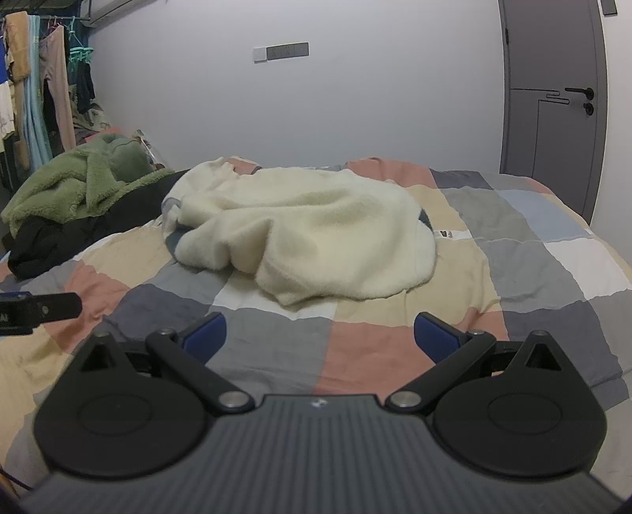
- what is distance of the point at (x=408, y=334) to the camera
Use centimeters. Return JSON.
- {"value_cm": 30.0}
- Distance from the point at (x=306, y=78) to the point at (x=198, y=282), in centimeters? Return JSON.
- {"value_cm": 156.6}
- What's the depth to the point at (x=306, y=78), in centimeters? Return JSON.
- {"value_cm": 155.9}
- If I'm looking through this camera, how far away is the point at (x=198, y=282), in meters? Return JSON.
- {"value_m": 0.412}
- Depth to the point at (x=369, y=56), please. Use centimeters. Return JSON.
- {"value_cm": 145.6}
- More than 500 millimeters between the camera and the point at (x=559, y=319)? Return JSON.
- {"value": false}
